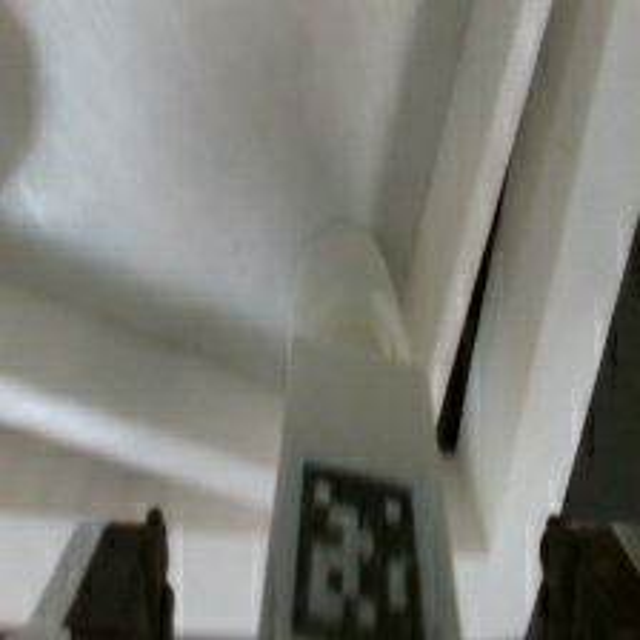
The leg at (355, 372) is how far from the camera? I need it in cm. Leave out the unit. 9.4
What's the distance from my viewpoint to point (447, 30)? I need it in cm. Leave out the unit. 12.5
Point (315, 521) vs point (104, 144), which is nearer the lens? point (315, 521)
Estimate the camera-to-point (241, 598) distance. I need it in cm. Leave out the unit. 13.0
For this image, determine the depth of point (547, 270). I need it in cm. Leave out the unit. 11.7
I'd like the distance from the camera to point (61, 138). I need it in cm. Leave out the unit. 11.9
